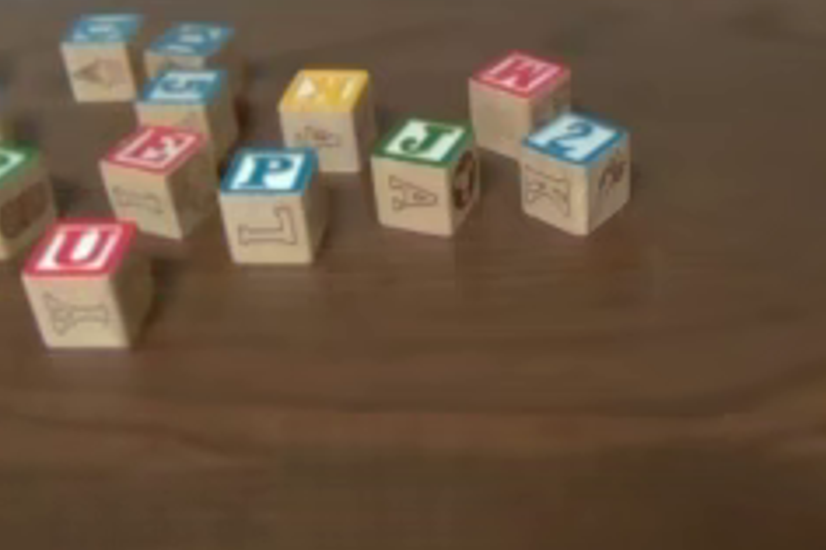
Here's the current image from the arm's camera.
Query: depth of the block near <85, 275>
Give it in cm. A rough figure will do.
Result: 36 cm
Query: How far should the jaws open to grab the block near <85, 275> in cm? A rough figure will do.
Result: 4 cm
